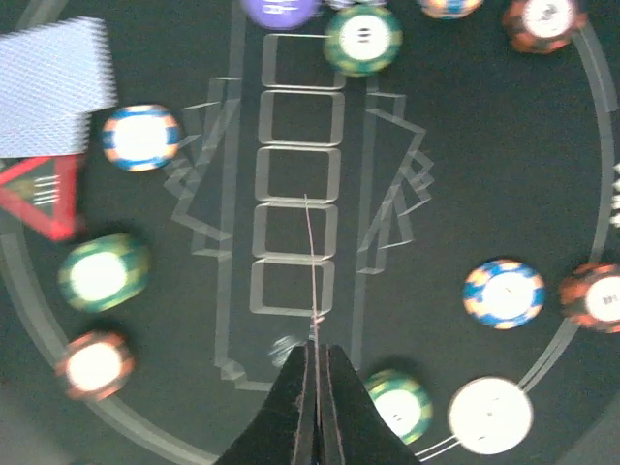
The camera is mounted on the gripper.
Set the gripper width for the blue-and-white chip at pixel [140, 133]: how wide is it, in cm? about 4.7 centimetres
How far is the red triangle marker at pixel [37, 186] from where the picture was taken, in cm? about 23.2 centimetres
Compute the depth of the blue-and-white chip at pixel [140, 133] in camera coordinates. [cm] about 23.3 centimetres
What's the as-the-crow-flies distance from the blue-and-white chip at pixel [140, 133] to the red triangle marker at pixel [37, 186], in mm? about 72 millimetres
